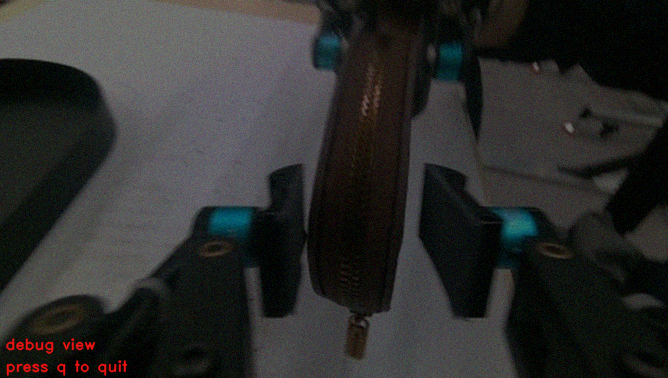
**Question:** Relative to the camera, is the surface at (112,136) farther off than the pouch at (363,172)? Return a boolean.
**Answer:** True

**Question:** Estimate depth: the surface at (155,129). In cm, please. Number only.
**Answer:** 27.9

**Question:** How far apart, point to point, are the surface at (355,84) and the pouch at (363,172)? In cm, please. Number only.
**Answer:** 2.9

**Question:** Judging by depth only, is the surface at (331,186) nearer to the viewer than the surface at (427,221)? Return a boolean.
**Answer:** True

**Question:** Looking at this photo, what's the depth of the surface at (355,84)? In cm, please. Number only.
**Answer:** 9.9

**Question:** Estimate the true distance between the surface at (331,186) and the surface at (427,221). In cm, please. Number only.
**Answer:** 3.9

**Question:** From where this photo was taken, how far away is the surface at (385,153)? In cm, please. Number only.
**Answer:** 8.7

